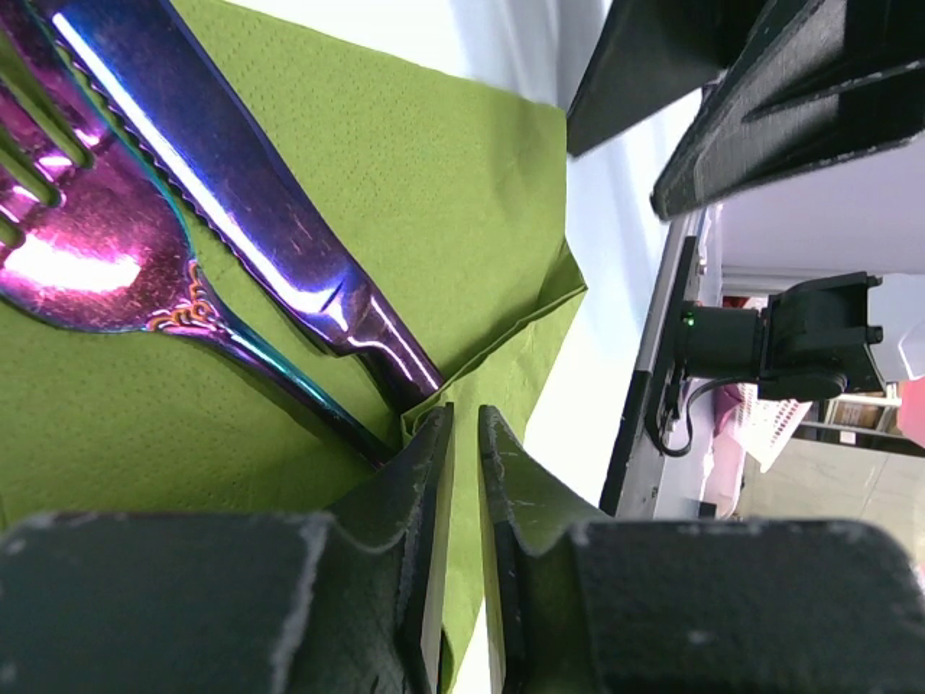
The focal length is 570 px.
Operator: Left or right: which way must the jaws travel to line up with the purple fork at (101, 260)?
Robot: left
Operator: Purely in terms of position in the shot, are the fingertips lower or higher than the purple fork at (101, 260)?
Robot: lower
